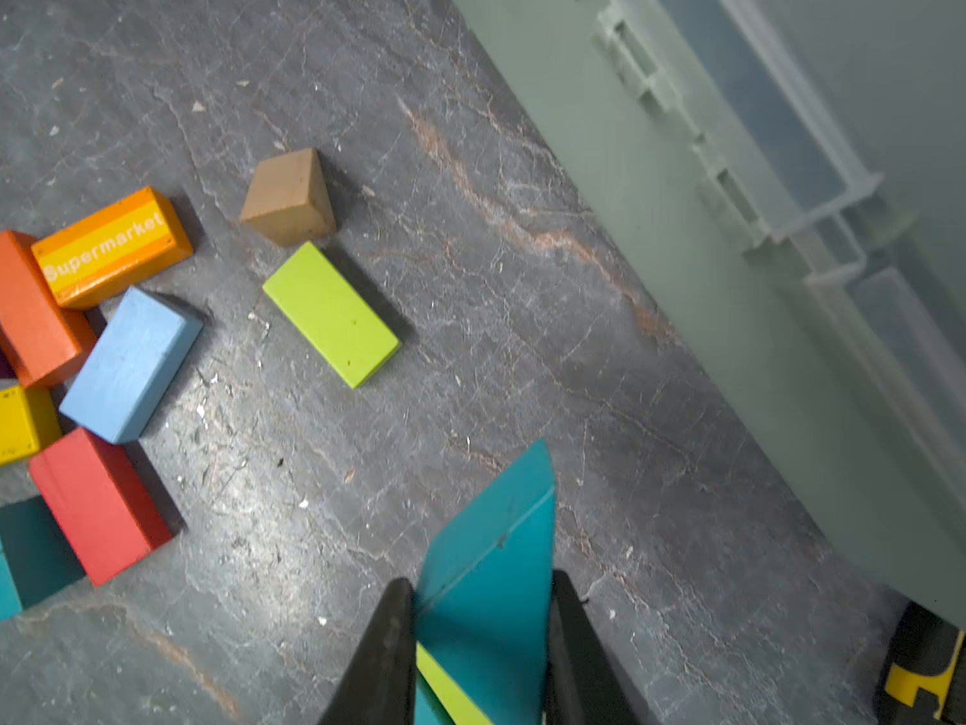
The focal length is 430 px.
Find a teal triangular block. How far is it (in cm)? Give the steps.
Location: (488, 569)
Endpoints: (415, 595), (549, 603)
Apparent size = √((549 − 415)² + (603 − 595)²) = 134 px
Physical size ≈ 2.6 cm
Depth = focal length × physical size ÷ apparent size = 430 × 2.6 ÷ 134 = 8.3 cm
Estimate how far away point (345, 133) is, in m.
0.21
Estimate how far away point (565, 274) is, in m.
0.21
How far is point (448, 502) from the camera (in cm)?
21.1
